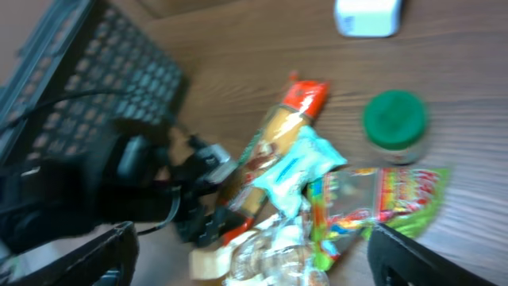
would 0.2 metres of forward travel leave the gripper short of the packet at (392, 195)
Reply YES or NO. NO
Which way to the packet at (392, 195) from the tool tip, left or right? That's right.
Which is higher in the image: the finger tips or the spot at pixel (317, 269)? In the image, the finger tips appear higher than the spot at pixel (317, 269).
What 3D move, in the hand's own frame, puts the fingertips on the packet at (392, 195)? It's 0.150 metres to the right, 0.096 metres down and 0.155 metres forward.
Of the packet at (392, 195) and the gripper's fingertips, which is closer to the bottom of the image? The gripper's fingertips are nearer the bottom of the image than the packet at (392, 195).
